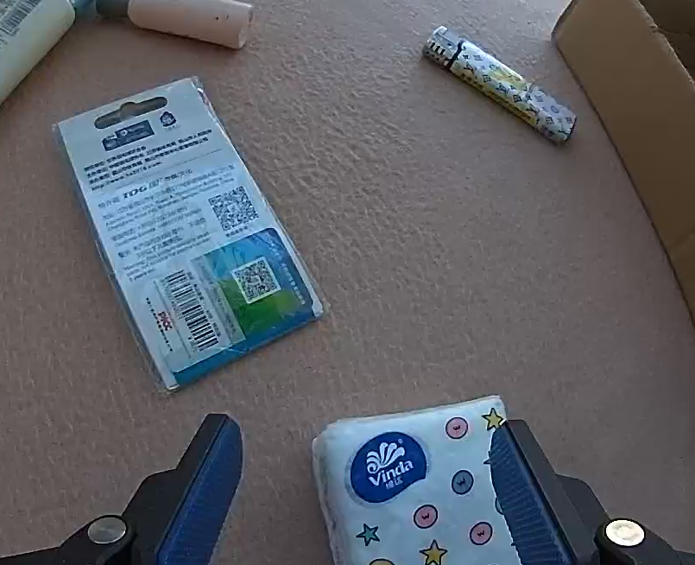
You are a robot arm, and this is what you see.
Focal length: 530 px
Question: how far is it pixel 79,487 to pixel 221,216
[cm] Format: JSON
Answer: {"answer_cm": 9.7}

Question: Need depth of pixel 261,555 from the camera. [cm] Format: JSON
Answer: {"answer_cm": 13.7}

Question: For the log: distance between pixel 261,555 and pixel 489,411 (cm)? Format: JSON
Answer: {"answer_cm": 7.8}

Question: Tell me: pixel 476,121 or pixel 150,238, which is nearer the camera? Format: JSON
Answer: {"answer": "pixel 150,238"}

